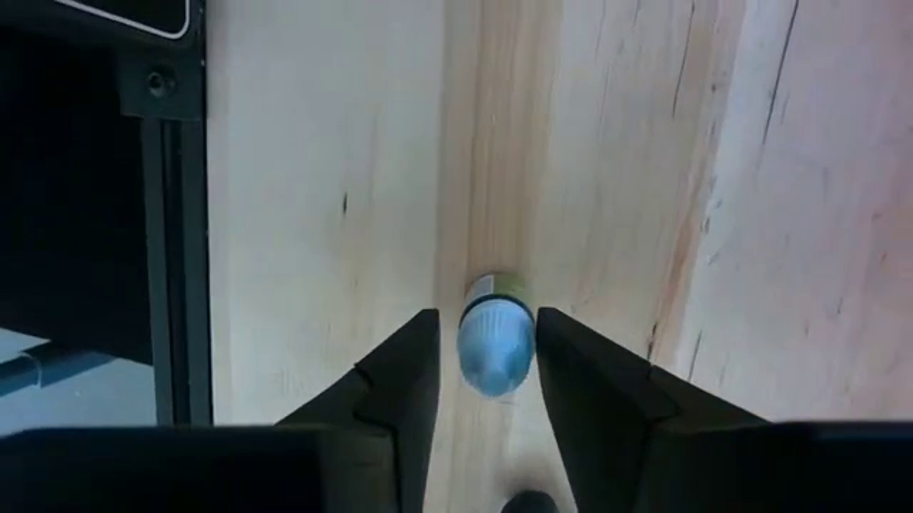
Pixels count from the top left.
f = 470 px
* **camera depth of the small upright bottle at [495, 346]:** 4 in.
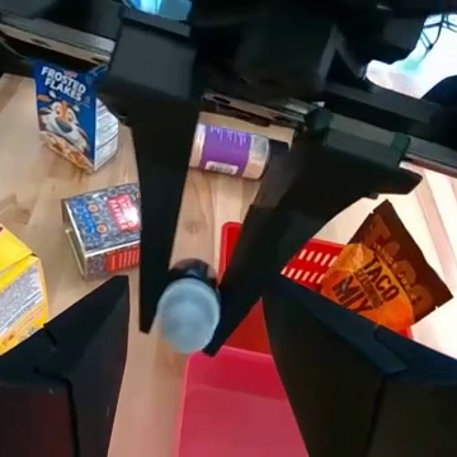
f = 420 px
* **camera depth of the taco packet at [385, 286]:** 12 in.
